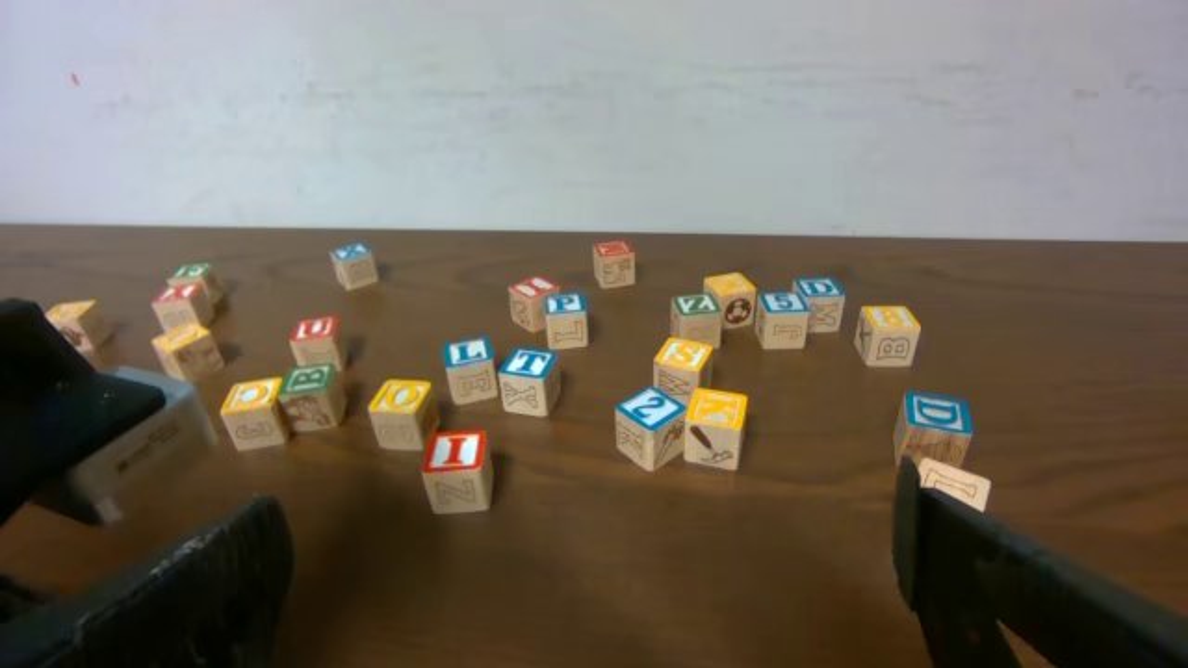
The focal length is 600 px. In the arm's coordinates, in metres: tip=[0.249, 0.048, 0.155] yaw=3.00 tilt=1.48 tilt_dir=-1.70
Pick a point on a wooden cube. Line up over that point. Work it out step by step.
Wooden cube: at (455, 472)
Going straight down, the gripper lands: below the image
Gap right in the image ≈ -0.077 m
Gap up in the image ≈ 0.160 m
Image right, in the arm's axes = (cos(yaw), sin(yaw)) = (cos(3.00), sin(3.00)) = (-0.990, 0.141)
Image up, in the arm's axes = (-sin(yaw), cos(yaw)) = (-0.141, -0.990)
Move = gap right · image right + gap up · image up = -0.077 · (-0.990, 0.141) + 0.160 · (-0.141, -0.990) = (0.054, -0.169) m
Goal = tip + move = (0.249, 0.048) + (0.054, -0.169) = (0.303, -0.121) m
Distance to move = √(0.054² + (-0.169)²) = 0.177 m
Lined up already (within 0.02 m)? 0.177 ≥ 0.02, so no
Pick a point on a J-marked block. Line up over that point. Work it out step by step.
J-marked block: at (934, 427)
Going straight down, the gripper lands: below the image
Gap right in the image ≈ 0.170 m
Gap up in the image ≈ 0.187 m
Image right, in the arm's axes = (cos(yaw), sin(yaw)) = (cos(3.00), sin(3.00)) = (-0.990, 0.141)
Image up, in the arm's axes = (-sin(yaw), cos(yaw)) = (-0.141, -0.990)
Move = gap right · image right + gap up · image up = 0.170 · (-0.990, 0.141) + 0.187 · (-0.141, -0.990) = (-0.195, -0.161) m
Goal = tip + move = (0.249, 0.048) + (-0.195, -0.161) = (0.054, -0.113) m
Distance to move = √((-0.195)² + (-0.161)²) = 0.253 m
Lined up already (within 0.02 m)? 0.253 ≥ 0.02, so no
